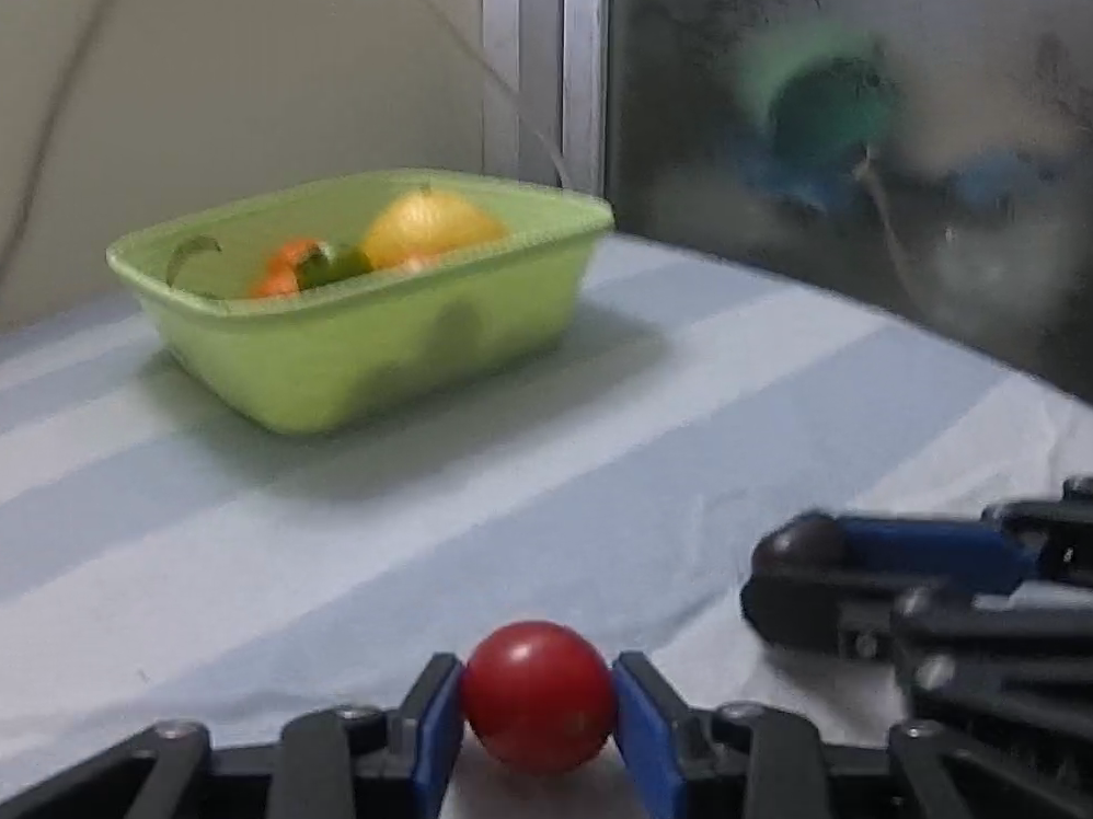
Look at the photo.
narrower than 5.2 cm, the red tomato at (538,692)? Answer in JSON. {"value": true}
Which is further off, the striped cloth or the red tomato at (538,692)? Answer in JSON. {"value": "striped cloth"}
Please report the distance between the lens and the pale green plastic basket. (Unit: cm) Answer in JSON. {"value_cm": 24.6}
